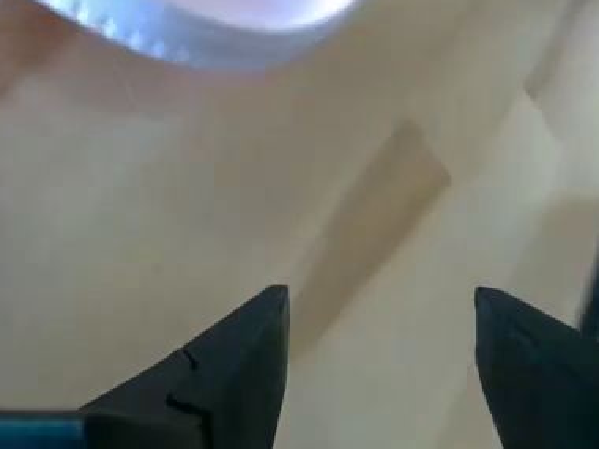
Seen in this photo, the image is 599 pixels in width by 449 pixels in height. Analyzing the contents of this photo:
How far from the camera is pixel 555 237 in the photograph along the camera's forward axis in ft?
0.727

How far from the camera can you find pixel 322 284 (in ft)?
0.485

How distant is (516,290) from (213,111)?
0.460 feet

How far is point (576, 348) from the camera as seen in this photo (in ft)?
0.237

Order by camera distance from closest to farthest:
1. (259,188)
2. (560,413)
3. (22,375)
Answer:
(560,413)
(22,375)
(259,188)

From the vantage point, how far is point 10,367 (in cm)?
10.4

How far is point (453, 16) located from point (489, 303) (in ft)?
0.472

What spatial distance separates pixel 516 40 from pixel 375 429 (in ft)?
0.578

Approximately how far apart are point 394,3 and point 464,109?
4.8cm

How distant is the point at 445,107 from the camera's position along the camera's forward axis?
0.188 m

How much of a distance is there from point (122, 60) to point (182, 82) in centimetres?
1.5

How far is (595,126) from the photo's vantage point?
25.3 centimetres

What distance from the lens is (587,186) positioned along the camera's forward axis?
0.797ft

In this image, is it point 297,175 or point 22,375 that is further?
point 297,175

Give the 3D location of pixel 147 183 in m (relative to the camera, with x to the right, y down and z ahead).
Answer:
(-0.035, -0.010, 0.123)

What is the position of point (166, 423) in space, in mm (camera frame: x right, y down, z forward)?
(-13, 20, 52)

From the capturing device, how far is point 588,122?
25.1 cm

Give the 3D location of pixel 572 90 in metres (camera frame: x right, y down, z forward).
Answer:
(0.138, -0.068, 0.245)

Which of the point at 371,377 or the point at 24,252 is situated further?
the point at 371,377

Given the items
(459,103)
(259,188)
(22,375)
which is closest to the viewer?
(22,375)

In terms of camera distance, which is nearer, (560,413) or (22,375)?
(560,413)

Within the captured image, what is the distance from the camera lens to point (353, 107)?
16.2 cm
